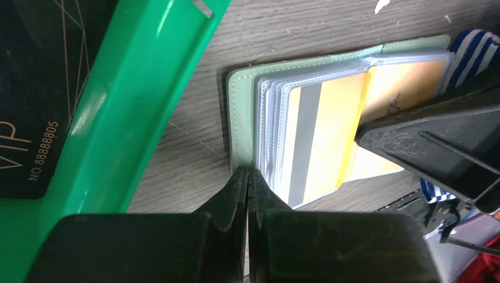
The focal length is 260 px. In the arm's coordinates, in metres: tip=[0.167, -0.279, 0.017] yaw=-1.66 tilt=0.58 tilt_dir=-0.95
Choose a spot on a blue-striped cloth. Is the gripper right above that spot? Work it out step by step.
Blue-striped cloth: at (474, 45)
Spot straight below the gripper: (245, 173)
Error right in the picture ≈ 0.163 m
Error up in the picture ≈ 0.062 m
Picture right, in the arm's axes = (cos(yaw), sin(yaw)) = (cos(-1.66), sin(-1.66)) = (-0.089, -0.996)
Picture up, in the arm's axes = (-sin(yaw), cos(yaw)) = (0.996, -0.089)
Move = error right × picture right + error up × picture up = 0.163 × (-0.089, -0.996) + 0.062 × (0.996, -0.089) = (0.047, -0.168) m
Target = tip + move = (0.167, -0.279) + (0.047, -0.168) = (0.214, -0.447) m
Length of the move = √(0.047² + (-0.168)²) = 0.174 m
Lined up (within 0.02 m)? 0.174 ≥ 0.02, so no
